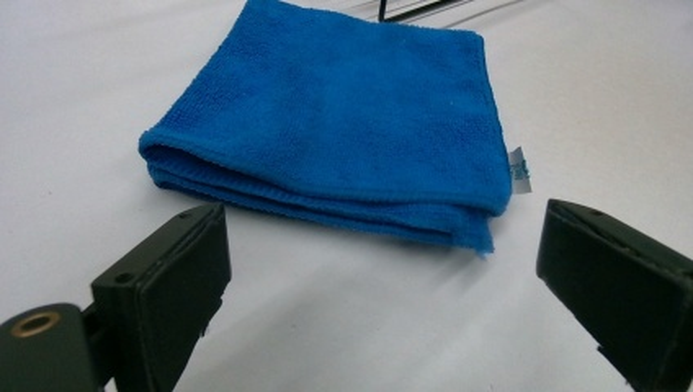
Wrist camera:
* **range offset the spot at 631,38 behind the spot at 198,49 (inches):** 2.3
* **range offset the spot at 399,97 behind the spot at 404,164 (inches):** 1.2
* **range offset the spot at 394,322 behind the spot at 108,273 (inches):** 2.8
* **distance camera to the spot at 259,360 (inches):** 4.8
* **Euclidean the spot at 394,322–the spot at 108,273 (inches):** 3.9
